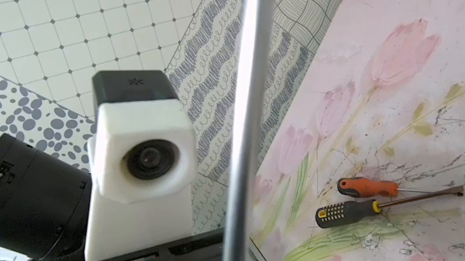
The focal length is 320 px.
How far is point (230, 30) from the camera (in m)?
0.670
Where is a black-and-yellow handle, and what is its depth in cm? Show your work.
Pixel: (341, 214)
Edge pixels: (315, 219), (379, 206)
Span in pixels = sqrt((379 - 315)**2 + (219 - 206)**2) = 65 px
True span ~ 9.0 cm
Distance from the camera = focal length * true span / span in pixels = 320 * 9.0 / 65 = 44.3 cm
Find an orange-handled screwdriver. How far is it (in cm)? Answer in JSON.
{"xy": [351, 186], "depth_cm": 42.8}
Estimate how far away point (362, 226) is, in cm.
41.7
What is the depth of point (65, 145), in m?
0.607
